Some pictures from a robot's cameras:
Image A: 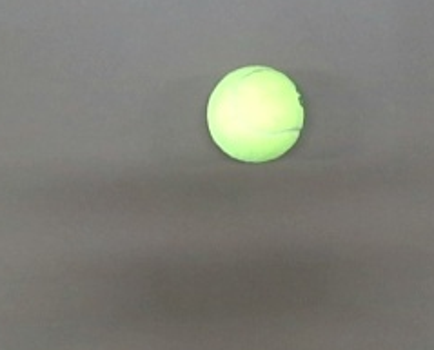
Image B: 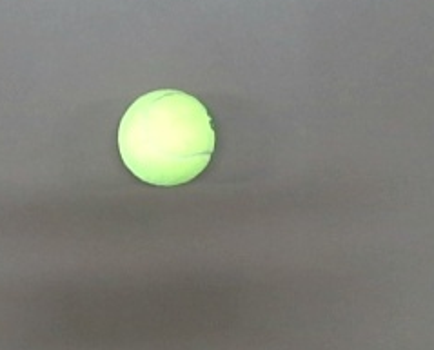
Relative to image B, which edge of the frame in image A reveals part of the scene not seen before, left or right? left
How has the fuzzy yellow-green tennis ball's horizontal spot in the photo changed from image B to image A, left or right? right
